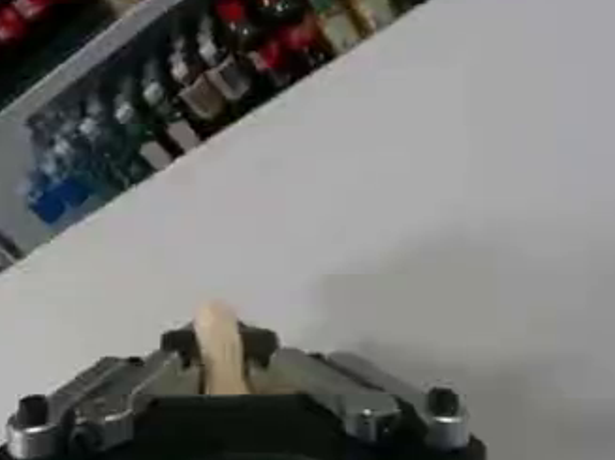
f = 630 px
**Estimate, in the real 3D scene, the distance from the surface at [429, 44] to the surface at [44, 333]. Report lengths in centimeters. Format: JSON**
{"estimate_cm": 28.2}

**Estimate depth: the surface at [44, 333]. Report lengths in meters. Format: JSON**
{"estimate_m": 0.370}

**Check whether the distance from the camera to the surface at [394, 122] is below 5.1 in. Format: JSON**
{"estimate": false}

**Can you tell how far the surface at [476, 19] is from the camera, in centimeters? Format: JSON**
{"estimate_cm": 33.7}

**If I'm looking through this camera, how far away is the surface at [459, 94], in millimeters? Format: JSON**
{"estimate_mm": 305}

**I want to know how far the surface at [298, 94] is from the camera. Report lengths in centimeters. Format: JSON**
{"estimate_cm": 38.6}

